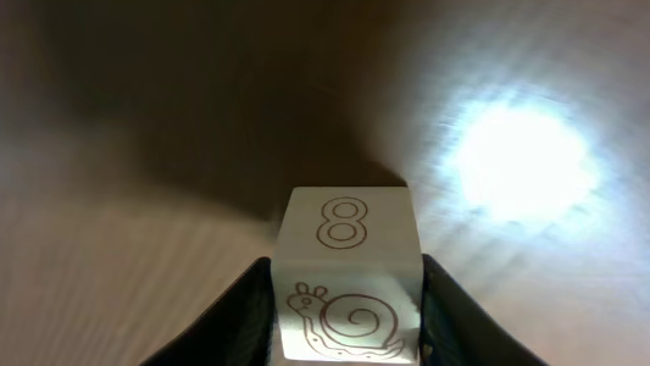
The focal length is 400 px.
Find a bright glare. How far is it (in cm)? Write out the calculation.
Position in the image: (525, 160)
Opposite edges: (457, 164), (590, 164)
Span in pixels = 590 - 457 = 133 px
Actual span ~ 3.2 cm
Depth = focal length * actual span / span in pixels = 400 * 3.2 / 133 = 9.6 cm
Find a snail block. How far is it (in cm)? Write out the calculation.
Position in the image: (348, 260)
Opposite edges: (272, 275), (422, 275)
Span in pixels = 422 - 272 = 150 px
Actual span ~ 3.0 cm
Depth = focal length * actual span / span in pixels = 400 * 3.0 / 150 = 8.0 cm
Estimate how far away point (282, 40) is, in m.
0.088
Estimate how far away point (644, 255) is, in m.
0.106
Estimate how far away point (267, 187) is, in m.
0.106
